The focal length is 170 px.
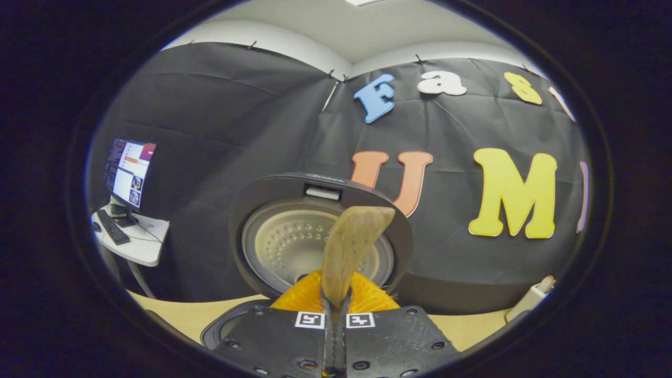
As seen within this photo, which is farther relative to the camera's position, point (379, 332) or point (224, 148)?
point (224, 148)

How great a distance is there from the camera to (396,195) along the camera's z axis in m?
0.579

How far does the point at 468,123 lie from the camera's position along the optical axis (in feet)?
1.391

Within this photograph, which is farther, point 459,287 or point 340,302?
point 459,287

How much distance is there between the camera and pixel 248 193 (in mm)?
131

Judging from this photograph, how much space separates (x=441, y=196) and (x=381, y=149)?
33.2 cm

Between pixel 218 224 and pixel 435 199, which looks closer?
pixel 435 199

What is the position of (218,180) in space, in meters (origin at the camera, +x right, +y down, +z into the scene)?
(-0.545, -0.131, 0.679)

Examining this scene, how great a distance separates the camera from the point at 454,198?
0.444 meters

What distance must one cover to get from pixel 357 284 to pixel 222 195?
0.777m

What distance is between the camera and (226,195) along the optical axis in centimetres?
67.5

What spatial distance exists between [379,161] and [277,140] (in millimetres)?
513

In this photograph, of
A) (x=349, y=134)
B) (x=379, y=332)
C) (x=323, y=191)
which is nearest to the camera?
(x=379, y=332)

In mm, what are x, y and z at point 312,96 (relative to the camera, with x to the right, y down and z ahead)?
(-129, -766, 877)

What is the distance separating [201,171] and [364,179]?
77.9cm

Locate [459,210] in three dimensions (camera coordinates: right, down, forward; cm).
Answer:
(38.6, 2.1, 42.6)

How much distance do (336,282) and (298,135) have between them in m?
0.938

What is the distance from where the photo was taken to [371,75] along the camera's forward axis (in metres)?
0.823

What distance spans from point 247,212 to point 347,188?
91mm

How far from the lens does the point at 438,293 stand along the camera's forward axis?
1.294 ft

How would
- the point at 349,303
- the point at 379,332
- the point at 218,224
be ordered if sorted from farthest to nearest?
the point at 218,224 → the point at 349,303 → the point at 379,332

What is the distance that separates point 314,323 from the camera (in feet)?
0.203

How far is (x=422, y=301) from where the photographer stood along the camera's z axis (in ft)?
1.380
